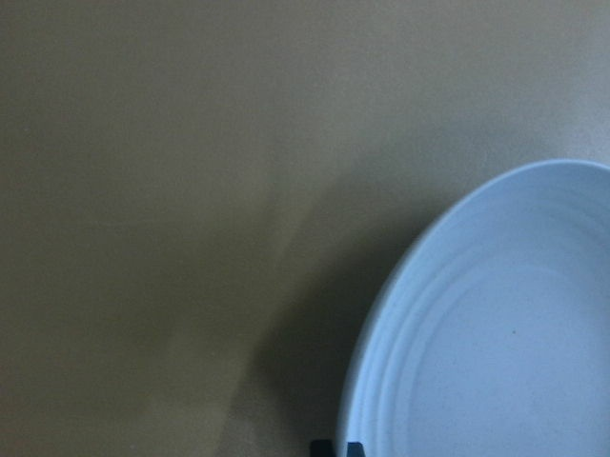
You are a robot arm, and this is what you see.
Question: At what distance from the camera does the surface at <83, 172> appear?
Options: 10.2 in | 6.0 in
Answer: 6.0 in

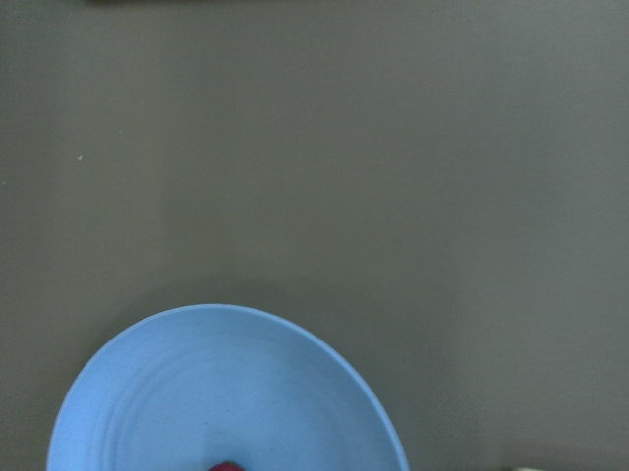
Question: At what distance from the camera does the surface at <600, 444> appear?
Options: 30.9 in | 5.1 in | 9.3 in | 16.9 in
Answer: 9.3 in

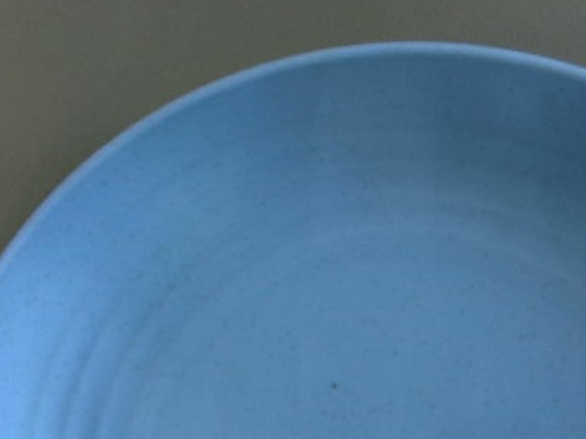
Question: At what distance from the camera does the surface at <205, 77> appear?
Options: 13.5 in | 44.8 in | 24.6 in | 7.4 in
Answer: 7.4 in

